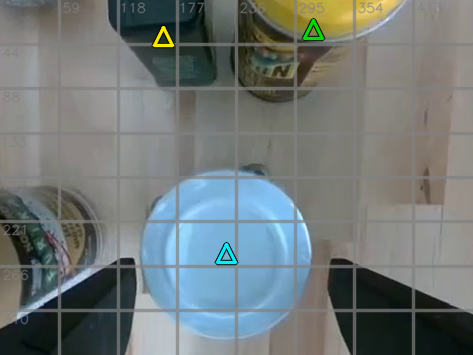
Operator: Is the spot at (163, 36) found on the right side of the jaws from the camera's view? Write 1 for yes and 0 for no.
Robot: 0
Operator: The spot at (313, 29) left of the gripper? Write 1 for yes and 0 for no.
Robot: 0
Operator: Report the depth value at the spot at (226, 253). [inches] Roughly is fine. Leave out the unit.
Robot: 4
